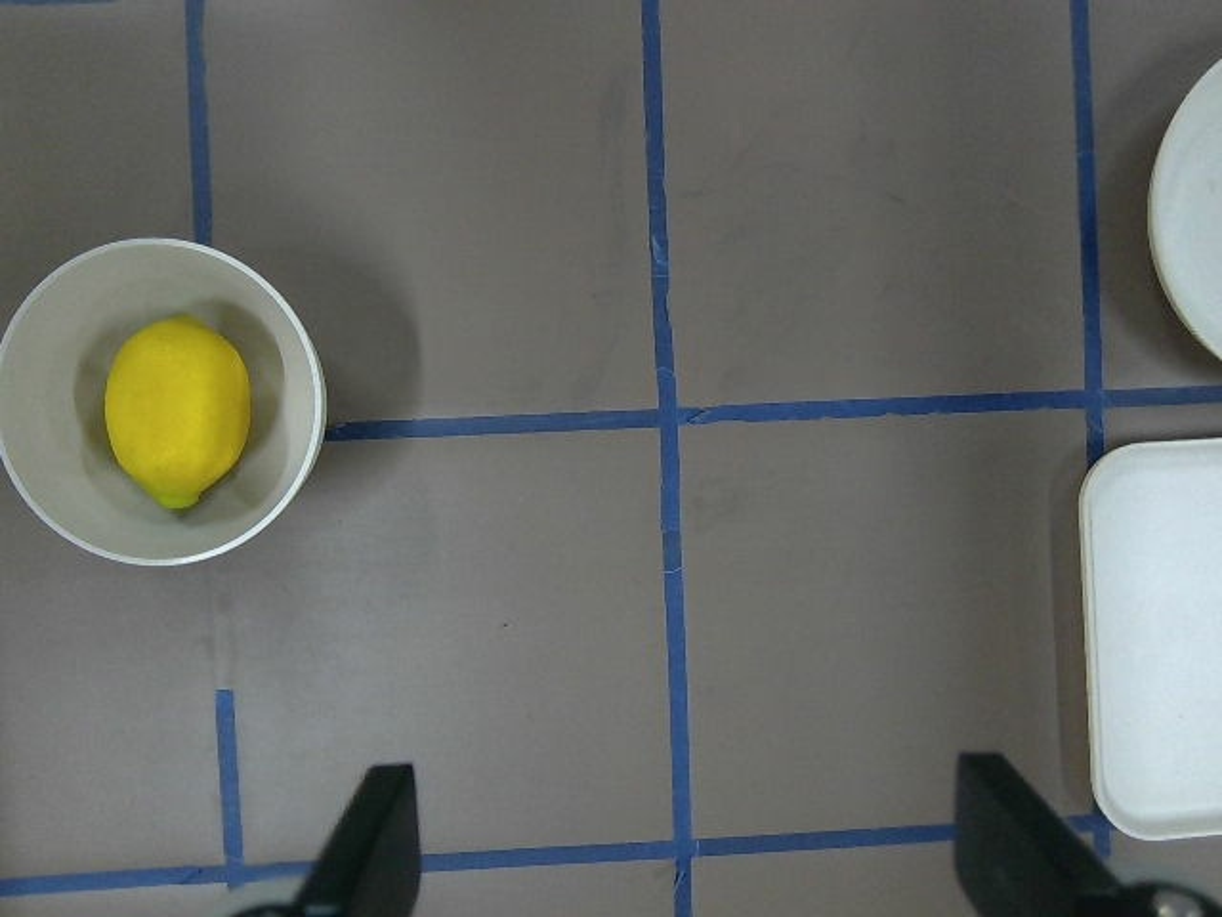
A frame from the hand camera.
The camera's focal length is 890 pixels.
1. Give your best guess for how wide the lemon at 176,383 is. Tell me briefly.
About 7.4 cm across.
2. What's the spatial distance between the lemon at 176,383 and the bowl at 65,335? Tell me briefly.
Roughly 6.5 cm.
